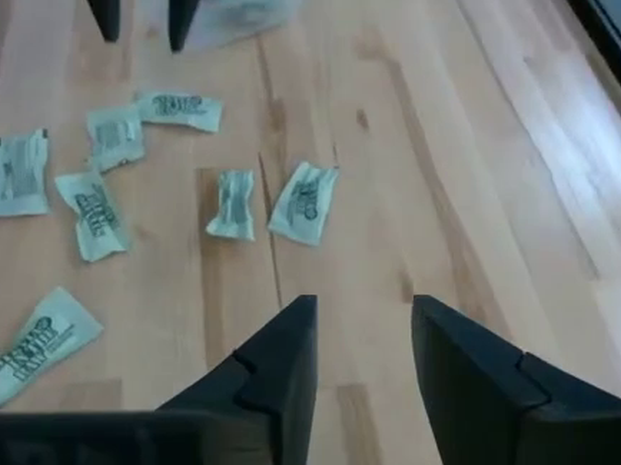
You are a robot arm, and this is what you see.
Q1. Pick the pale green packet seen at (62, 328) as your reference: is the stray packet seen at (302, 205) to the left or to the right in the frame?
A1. Right.

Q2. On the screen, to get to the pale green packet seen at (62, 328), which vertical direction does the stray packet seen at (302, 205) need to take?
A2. Down.

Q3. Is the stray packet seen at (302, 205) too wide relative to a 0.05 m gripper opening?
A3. No.

